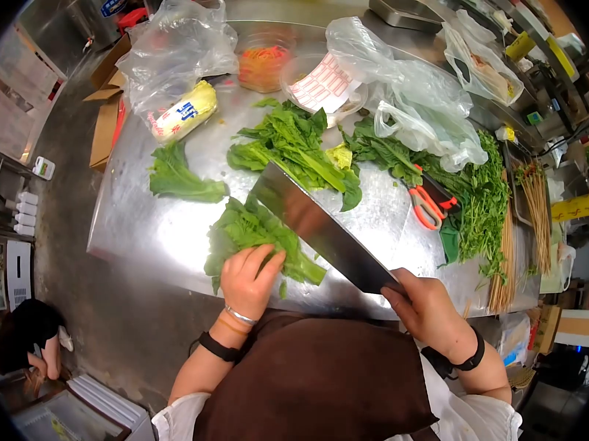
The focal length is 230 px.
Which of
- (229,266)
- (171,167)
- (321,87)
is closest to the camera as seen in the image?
(229,266)

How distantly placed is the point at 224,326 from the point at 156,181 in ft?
0.94

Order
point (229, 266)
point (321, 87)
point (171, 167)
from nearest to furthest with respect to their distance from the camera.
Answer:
point (229, 266) → point (171, 167) → point (321, 87)

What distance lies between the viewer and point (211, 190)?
383 millimetres

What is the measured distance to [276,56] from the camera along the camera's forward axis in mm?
408

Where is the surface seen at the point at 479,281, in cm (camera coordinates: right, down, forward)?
(47.7, 15.6, 41.8)

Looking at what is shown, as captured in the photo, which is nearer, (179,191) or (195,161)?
(179,191)

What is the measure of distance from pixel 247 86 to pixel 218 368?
571mm

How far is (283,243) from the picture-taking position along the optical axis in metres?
0.37

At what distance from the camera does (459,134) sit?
402 mm

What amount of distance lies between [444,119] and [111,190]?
0.79m

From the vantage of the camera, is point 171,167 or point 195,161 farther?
point 195,161

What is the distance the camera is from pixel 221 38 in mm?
300

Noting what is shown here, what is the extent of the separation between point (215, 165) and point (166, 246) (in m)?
0.19

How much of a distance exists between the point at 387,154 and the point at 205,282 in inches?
17.38

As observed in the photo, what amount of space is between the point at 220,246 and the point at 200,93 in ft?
1.03

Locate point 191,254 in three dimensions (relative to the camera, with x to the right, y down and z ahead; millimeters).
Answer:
(-194, 65, 392)

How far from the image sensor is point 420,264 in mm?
417

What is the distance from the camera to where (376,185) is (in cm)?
43.9

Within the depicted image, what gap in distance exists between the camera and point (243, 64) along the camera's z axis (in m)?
0.41

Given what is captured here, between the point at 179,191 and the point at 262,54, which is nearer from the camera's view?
the point at 179,191

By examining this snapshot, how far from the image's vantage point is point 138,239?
38.4 centimetres

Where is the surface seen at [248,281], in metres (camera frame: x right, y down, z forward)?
(-0.067, 0.089, 0.317)
